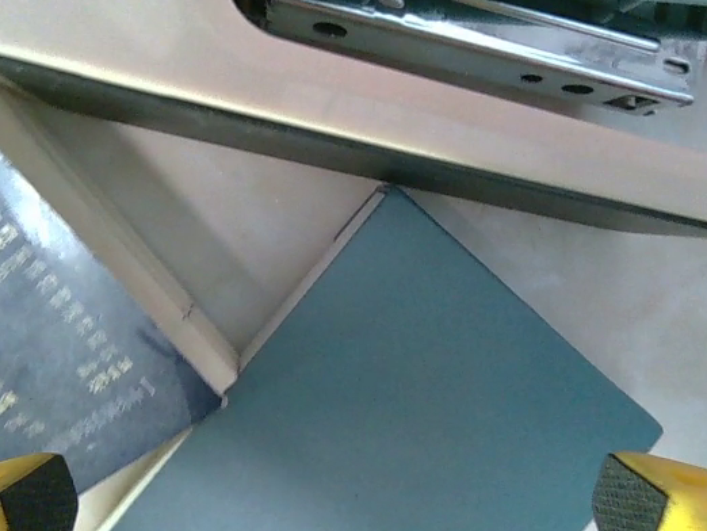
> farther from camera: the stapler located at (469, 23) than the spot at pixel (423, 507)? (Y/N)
N
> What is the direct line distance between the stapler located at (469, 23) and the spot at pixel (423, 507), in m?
About 0.101 metres
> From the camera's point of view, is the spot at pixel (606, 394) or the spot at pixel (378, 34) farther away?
The spot at pixel (606, 394)
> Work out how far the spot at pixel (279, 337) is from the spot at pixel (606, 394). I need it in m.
About 0.076 metres
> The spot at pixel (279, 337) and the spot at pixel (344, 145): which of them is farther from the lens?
The spot at pixel (279, 337)
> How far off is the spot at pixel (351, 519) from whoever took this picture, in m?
About 0.118 metres
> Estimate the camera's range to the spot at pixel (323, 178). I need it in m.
About 0.118 metres
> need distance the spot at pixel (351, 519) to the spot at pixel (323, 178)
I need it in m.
About 0.077 metres
